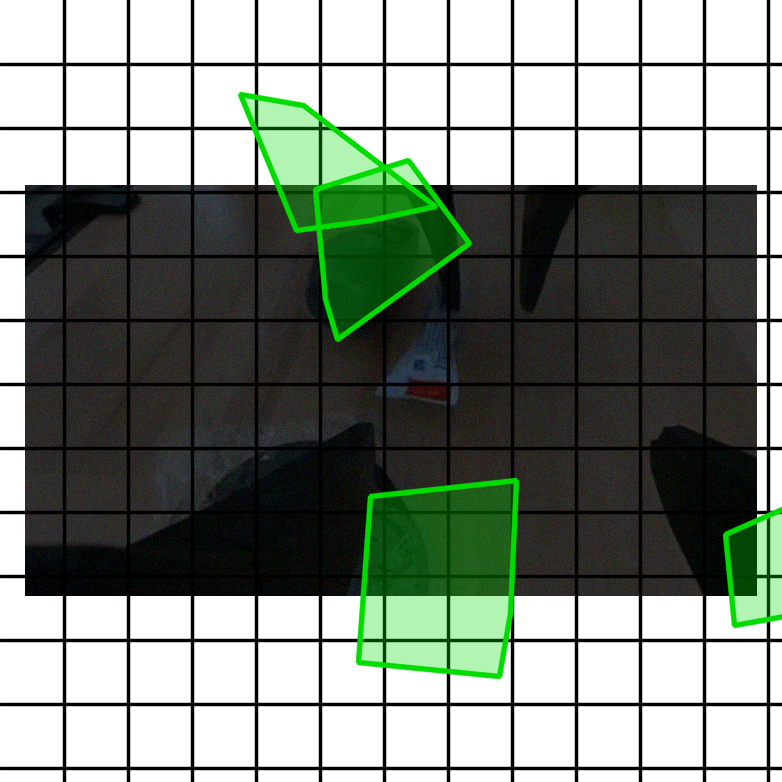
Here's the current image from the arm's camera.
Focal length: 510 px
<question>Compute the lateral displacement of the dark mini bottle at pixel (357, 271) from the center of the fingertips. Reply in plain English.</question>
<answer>0.062 m to the left, approximately.</answer>
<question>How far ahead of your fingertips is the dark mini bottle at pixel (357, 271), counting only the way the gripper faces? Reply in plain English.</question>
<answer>0.150 m forward.</answer>
